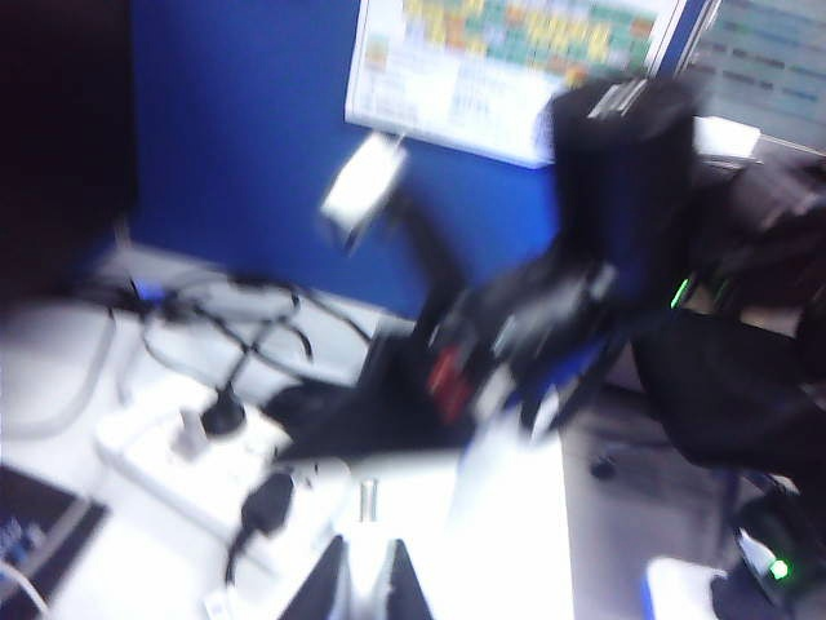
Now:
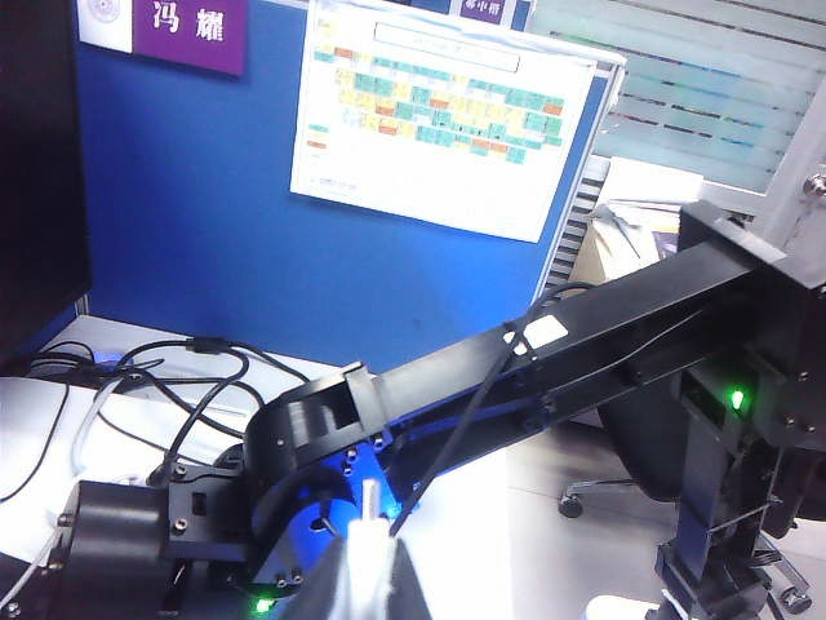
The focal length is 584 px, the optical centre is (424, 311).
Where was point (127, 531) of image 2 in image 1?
moved
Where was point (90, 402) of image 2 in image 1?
[136, 336]
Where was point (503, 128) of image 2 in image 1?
[585, 46]
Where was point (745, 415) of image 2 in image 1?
moved
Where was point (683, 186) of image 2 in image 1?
[737, 140]
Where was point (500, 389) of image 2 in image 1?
moved
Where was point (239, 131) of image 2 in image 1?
[291, 47]
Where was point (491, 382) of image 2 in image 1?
moved
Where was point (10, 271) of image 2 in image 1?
[56, 179]
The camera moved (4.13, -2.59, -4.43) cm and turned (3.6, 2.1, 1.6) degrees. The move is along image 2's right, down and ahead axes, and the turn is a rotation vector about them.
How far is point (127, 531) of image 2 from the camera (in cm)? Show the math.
Same point in image 1: it moved, so can't triangulate
Estimated depth ≈ 23.0 cm
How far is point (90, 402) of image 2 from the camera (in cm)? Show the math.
Same point in image 1: (136, 336)
Lens distortion: small
Without the rotation = (136, 336) rotated by (-3.6, -2.1, -1.6) degrees = (109, 382)
Shift in y = 382 - 402 = -20 px
Pixels from centre = 382 - 311 = 71 px
Depth = (focal length * move down - pixels from centre * move ahead) / shift = (584 * (-2.59) - 71 * (-4.43)) / (-20) = (-1512.56 - (-314.53)) / (-20) = -1198.03 / (-20) = 59.9 cm
